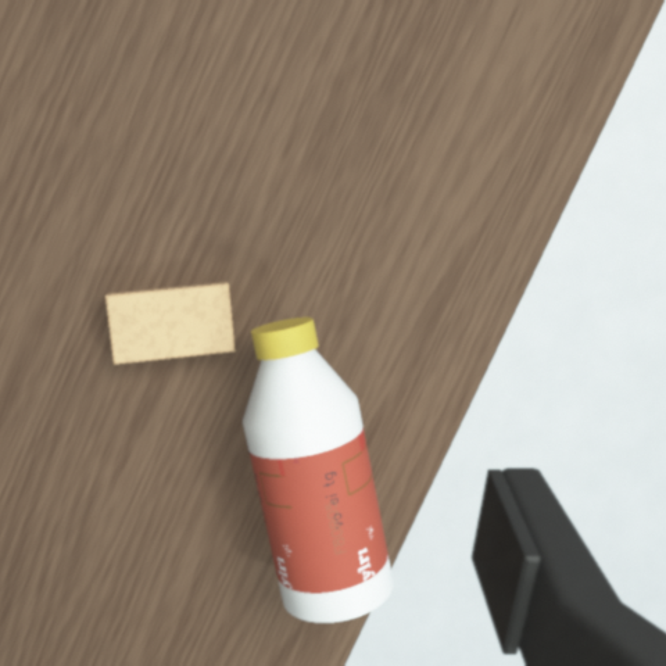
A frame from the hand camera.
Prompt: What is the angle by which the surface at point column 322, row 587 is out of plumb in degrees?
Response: around 70°

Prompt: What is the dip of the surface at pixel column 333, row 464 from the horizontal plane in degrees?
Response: around 15°

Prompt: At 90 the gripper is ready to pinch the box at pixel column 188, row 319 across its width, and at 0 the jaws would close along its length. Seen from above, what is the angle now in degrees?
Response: around 6°

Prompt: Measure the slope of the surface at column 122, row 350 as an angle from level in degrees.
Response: around 0°

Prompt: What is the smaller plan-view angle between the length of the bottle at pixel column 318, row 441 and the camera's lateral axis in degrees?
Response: around 79°

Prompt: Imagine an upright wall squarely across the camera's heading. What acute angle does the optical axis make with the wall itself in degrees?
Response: around 15°

